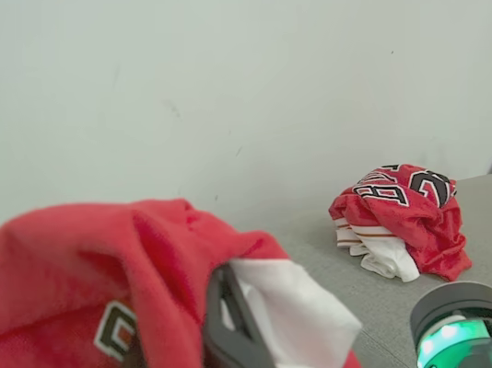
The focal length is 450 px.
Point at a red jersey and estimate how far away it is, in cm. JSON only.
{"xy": [409, 213], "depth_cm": 50.4}
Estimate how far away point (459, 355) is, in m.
0.16
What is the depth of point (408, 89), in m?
1.04
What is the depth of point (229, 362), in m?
0.08
